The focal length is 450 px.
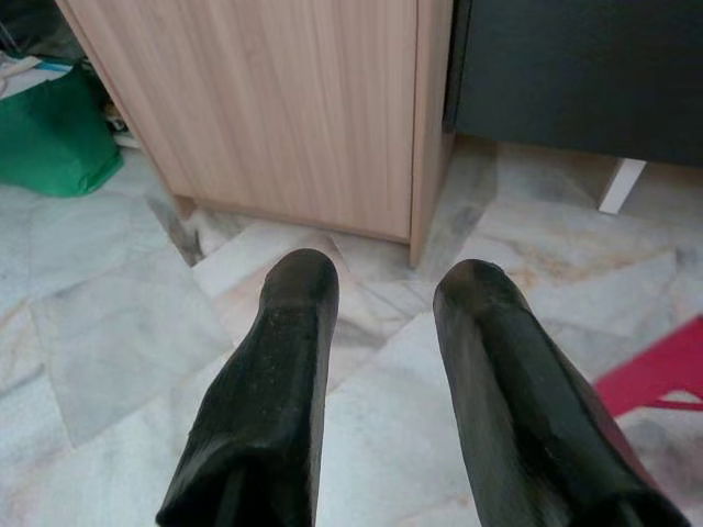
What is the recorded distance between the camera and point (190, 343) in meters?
0.850

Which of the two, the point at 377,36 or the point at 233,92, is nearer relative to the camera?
the point at 377,36

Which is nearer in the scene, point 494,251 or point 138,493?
point 138,493

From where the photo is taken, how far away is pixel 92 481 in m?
0.712

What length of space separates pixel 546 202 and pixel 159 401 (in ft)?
2.947

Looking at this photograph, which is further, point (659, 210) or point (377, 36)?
point (659, 210)

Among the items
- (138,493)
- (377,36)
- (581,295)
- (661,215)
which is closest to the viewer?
(377,36)

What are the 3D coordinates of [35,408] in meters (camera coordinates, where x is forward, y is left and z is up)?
(0.794, 0.582, -0.260)

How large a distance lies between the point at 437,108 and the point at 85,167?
0.901 m

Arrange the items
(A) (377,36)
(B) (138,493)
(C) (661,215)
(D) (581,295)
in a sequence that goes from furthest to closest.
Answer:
(C) (661,215), (D) (581,295), (B) (138,493), (A) (377,36)

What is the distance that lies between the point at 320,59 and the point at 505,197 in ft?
1.923

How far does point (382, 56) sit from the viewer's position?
57.5 cm

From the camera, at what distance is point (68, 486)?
709mm

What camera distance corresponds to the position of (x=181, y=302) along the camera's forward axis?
90.7cm

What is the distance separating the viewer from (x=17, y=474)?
0.726 metres

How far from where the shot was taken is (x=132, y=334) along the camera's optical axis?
87.2 centimetres

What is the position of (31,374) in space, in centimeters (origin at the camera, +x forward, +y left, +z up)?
(83.5, 62.1, -20.8)

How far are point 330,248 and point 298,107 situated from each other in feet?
1.154

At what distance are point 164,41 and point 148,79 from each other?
0.097 meters

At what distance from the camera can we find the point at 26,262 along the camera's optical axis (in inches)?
39.59

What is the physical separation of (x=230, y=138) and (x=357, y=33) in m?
0.331

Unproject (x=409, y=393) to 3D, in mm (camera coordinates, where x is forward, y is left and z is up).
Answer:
(763, -90, -221)

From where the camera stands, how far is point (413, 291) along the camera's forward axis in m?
0.887
